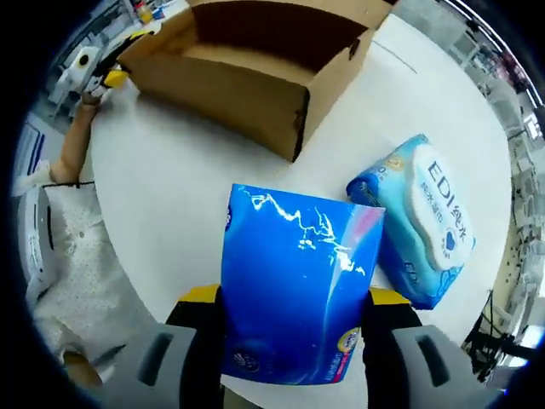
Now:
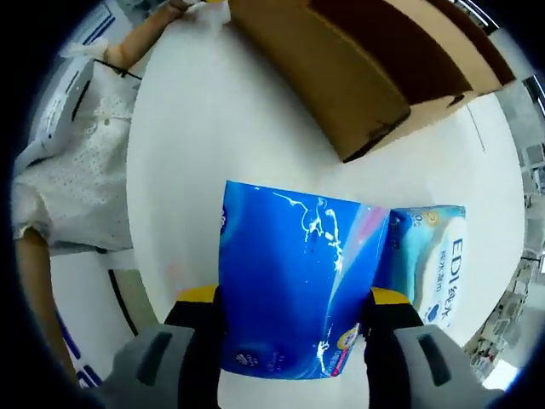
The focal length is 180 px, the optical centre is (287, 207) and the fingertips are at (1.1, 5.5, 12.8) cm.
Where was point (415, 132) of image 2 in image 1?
[340, 97]
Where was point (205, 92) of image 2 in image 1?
[149, 163]
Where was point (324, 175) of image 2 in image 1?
[280, 181]
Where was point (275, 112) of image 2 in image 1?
[211, 150]
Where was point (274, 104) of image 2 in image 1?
[207, 144]
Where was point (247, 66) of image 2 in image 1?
[172, 124]
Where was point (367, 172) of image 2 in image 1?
[318, 158]
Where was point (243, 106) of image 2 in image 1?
[184, 159]
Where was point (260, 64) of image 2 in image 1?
[181, 117]
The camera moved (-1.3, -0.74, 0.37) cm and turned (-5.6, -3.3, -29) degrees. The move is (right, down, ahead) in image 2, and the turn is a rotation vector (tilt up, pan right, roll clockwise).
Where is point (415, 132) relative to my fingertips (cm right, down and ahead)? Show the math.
In image 1: (340, 97)
Lens distortion: too large to triangulate
Depth: about 15.5 cm
Right of the camera: about 14.7 cm
Down from the camera: about -8.7 cm
Offset = (right, down, depth) - fingertips = (14.7, -8.7, 15.5) - (1.1, 5.5, 12.8) = (13.6, -14.2, 2.7) cm
Would closing now pinch that exact spot? no
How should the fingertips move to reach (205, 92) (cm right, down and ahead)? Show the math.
In image 1: (149, 163)
Lens distortion: too large to triangulate
Depth: about 13.8 cm
Right of the camera: about -8.2 cm
Down from the camera: about -11.5 cm
Offset = (right, down, depth) - fingertips = (-8.2, -11.5, 13.8) - (1.1, 5.5, 12.8) = (-9.3, -17.0, 1.0) cm
Would closing now pinch that exact spot? no
